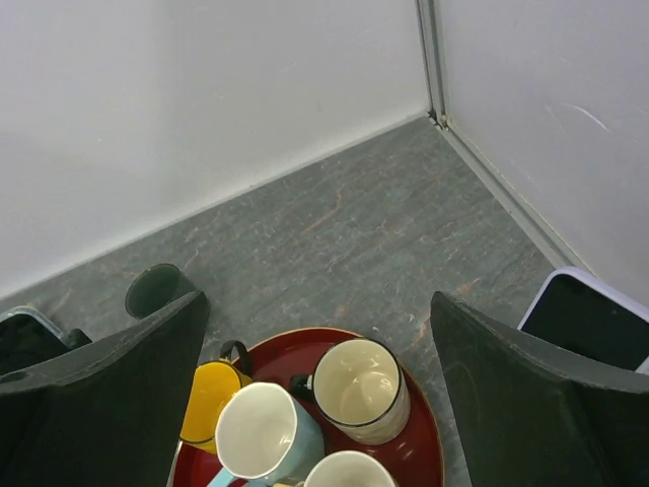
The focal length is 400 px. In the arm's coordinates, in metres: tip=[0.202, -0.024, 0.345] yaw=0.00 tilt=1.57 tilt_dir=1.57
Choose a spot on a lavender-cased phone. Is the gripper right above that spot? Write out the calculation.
Lavender-cased phone: pixel (588, 320)
Spot straight below the gripper: (431, 468)
Offset right in the image ~ 0.135 m
Offset up in the image ~ 0.049 m
Image right, in the arm's axes = (cos(yaw), sin(yaw)) = (cos(0.00), sin(0.00)) = (1.000, 0.000)
Image up, in the arm's axes = (-sin(yaw), cos(yaw)) = (0.000, 1.000)
Move = offset right * image right + offset up * image up = 0.135 * (1.000, 0.000) + 0.049 * (0.000, 1.000) = (0.135, 0.049) m
Target = tip + move = (0.202, -0.024) + (0.135, 0.049) = (0.337, 0.025) m
Length of the move = sqrt(0.135**2 + 0.049**2) = 0.144 m
Lined up (within 0.02 m)? 0.144 >= 0.02, so no
